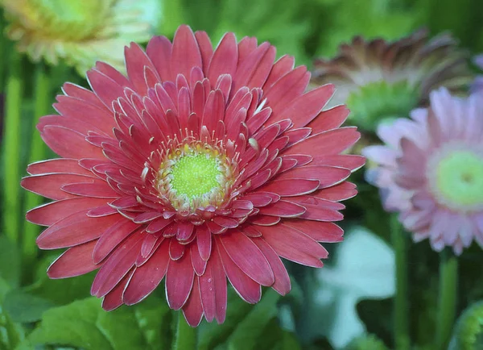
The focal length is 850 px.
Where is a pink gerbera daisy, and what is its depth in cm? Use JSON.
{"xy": [193, 173], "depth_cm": 27.2}
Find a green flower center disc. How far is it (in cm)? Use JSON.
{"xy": [195, 175], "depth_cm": 27.2}
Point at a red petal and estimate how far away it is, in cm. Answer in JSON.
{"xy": [75, 231], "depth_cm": 24.4}
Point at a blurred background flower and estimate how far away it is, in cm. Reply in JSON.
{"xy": [392, 75], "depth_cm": 36.5}
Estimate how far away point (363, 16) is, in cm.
45.7
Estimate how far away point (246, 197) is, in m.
0.252
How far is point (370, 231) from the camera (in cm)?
38.7
